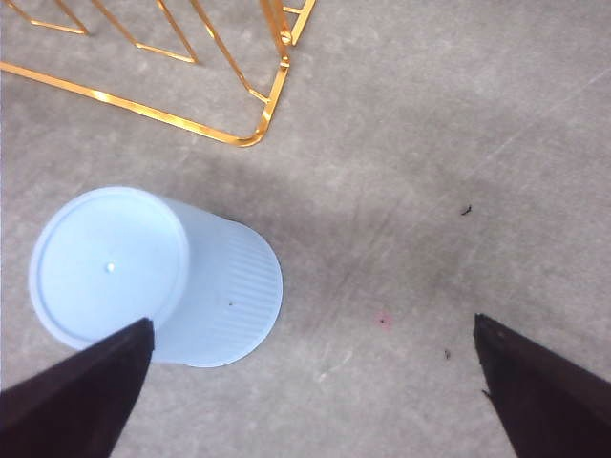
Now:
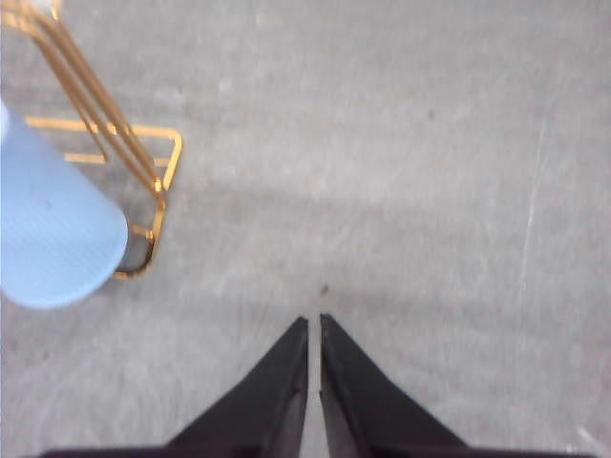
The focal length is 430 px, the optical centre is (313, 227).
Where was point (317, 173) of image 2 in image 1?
[487, 56]
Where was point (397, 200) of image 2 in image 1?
[590, 114]
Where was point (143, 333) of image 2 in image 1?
[244, 213]
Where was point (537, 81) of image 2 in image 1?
out of view
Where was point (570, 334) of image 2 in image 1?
out of view
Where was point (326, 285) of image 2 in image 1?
[467, 206]
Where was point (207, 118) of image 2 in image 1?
out of view
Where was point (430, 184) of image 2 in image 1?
out of view
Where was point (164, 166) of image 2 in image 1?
[296, 13]
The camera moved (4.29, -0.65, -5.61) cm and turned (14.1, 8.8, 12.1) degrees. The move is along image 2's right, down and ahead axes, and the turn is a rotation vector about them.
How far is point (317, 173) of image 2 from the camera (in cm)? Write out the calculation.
Same point in image 1: (487, 56)
Lens distortion: small
Without the rotation = (487, 56) rotated by (-14.1, -8.8, -12.1) degrees = (381, 152)
Disparity in x = 381 - 317 = 64 px
Pixels from centre = 381 - 313 = 68 px
Depth = (focal length * move right - pixels from centre * move ahead) / disparity = (430 * 4.29 - 68 * (-5.61)) / 64 = (1844.7 - (-381.48)) / 64 = 2226.18 / 64 = 34.8 cm
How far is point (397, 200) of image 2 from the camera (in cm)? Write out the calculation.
Same point in image 1: (590, 114)
Lens distortion: small
Without the rotation = (590, 114) rotated by (-14.1, -8.8, -12.1) degrees = (480, 184)
Disparity in x = 480 - 397 = 83 px
Pixels from centre = 480 - 313 = 167 px
Depth = (focal length * move right - pixels from centre * move ahead) / disparity = (430 * 4.29 - 167 * (-5.61)) / 83 = (1844.7 - (-936.87)) / 83 = 2781.57 / 83 = 33.5 cm
